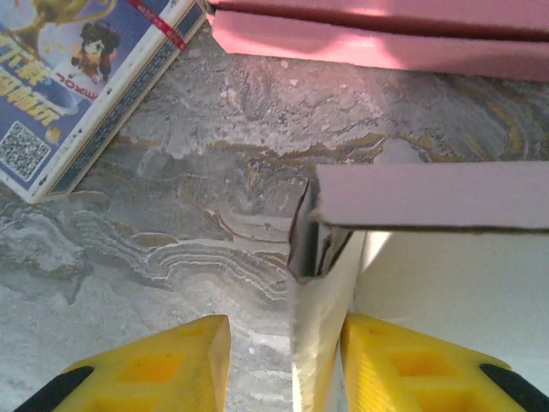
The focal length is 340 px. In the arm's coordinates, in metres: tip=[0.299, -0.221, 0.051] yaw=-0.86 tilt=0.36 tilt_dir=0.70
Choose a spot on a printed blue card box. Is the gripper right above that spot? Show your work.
Printed blue card box: pixel (81, 60)
Going straight down, the gripper lands at: (283, 290)
Gap right in the image ≈ -0.060 m
Gap up in the image ≈ 0.078 m
Image right, in the arm's axes = (cos(yaw), sin(yaw)) = (cos(-0.86), sin(-0.86)) = (0.652, -0.758)
Image up, in the arm's axes = (-sin(yaw), cos(yaw)) = (0.758, 0.652)
Move = gap right × image right + gap up × image up = -0.060 × (0.652, -0.758) + 0.078 × (0.758, 0.652) = (0.020, 0.096) m
Target = tip + move = (0.299, -0.221) + (0.020, 0.096) = (0.319, -0.125) m
Distance to move = √(0.020² + 0.096²) = 0.098 m
Lined up (within 0.02 m)? 0.098 ≥ 0.02, so no
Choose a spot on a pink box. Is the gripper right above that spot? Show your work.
Pink box: pixel (489, 38)
Going straight down, the gripper lands at: (283, 290)
Gap right in the image ≈ 0.056 m
Gap up in the image ≈ 0.080 m
Image right, in the arm's axes = (cos(yaw), sin(yaw)) = (cos(-0.86), sin(-0.86)) = (0.652, -0.758)
Image up, in the arm's axes = (-sin(yaw), cos(yaw)) = (0.758, 0.652)
Move = gap right × image right + gap up × image up = 0.056 × (0.652, -0.758) + 0.080 × (0.758, 0.652) = (0.097, 0.010) m
Target = tip + move = (0.299, -0.221) + (0.097, 0.010) = (0.396, -0.211) m
Distance to move = √(0.097² + 0.010²) = 0.098 m
Lined up (within 0.02 m)? 0.098 ≥ 0.02, so no
